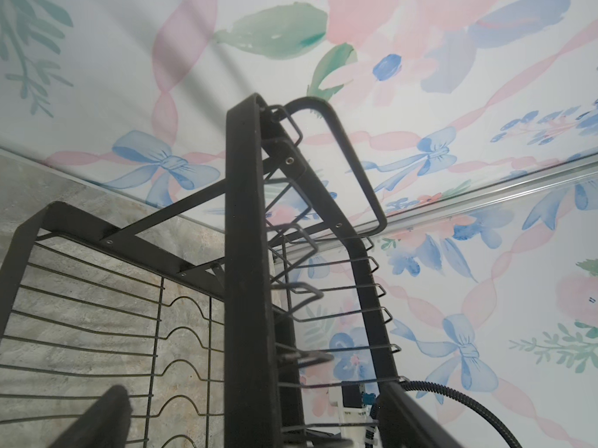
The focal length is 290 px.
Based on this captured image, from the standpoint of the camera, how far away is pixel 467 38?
1.004ft

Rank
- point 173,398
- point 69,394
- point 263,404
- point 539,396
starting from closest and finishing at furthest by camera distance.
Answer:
point 263,404 < point 69,394 < point 173,398 < point 539,396

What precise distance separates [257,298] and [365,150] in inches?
14.86

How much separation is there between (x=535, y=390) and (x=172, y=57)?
78.9 centimetres

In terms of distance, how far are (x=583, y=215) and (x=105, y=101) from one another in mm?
838

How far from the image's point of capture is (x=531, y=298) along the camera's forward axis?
2.155ft

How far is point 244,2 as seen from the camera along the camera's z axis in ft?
0.678

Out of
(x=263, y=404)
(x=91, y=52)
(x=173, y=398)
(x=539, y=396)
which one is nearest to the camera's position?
(x=263, y=404)

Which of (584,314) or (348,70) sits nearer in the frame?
(348,70)

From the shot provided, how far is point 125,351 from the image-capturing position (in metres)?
0.285

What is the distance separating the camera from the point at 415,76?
33.2 cm

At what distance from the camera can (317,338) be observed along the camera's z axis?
2.503 ft

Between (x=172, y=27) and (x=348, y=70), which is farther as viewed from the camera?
(x=348, y=70)

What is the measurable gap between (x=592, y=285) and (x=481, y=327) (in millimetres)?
194

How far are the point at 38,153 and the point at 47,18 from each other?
0.495 ft

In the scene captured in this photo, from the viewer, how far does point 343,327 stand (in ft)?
2.460

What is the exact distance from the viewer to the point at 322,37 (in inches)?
10.01

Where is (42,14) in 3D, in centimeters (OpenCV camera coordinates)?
(-16.5, -12.7, 16.9)

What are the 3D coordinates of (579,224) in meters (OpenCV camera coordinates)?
(0.535, 0.003, 0.663)

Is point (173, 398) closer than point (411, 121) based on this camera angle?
Yes

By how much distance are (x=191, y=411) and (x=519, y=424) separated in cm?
62.5

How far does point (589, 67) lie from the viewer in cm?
40.3

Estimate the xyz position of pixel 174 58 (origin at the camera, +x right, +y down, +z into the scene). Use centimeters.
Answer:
(-10.1, -12.4, 22.5)
